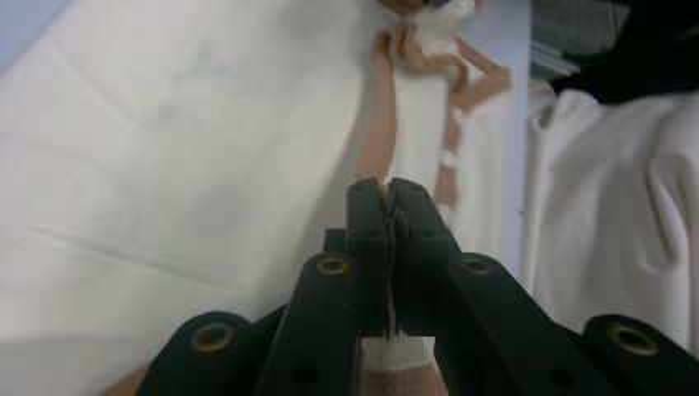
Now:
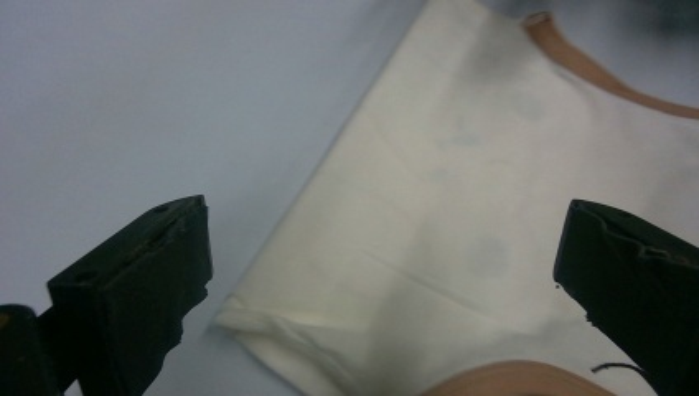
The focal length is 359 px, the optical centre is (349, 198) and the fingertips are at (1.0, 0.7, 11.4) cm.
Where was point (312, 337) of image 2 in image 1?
out of view
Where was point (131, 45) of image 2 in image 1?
out of view
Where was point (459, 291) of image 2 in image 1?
[176, 259]
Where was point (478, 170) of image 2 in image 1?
[223, 104]
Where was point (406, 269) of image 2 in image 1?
[100, 243]
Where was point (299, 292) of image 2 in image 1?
out of view
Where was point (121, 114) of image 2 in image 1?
out of view
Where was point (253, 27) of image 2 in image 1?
out of view
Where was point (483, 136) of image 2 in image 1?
[235, 61]
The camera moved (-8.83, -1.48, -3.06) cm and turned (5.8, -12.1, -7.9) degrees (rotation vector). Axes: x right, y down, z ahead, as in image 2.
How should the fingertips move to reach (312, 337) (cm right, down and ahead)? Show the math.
Same point in image 1: out of view, so can't triangulate
Estimated depth ≈ 15.4 cm
Right of the camera = (x − centre x) × depth ÷ focal length = (312 − 349) × 15.4 ÷ 359 = -1.6 cm
Down from the camera = (y − centre y) × depth ÷ focal length = (337 − 198) × 15.4 ÷ 359 = 6.0 cm
From the fingertips = (right, down, depth) − fingertips = (-1.6, 6.0, 15.4) − (1.0, 0.7, 11.4) = (-2.6, 5.3, 4.0) cm
Would closing now pinch that exact spot? no
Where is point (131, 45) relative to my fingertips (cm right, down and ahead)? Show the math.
Same point in image 1: out of view, so can't triangulate
Estimated depth ≈ 23.8 cm
Right of the camera ≈ -14.7 cm
Down from the camera ≈ -10.3 cm
From the fingertips = (right, down, depth) − fingertips = (-14.7, -10.3, 23.8) − (1.0, 0.7, 11.4) = (-15.7, -11.0, 12.4) cm
Would closing now pinch that exact spot? no
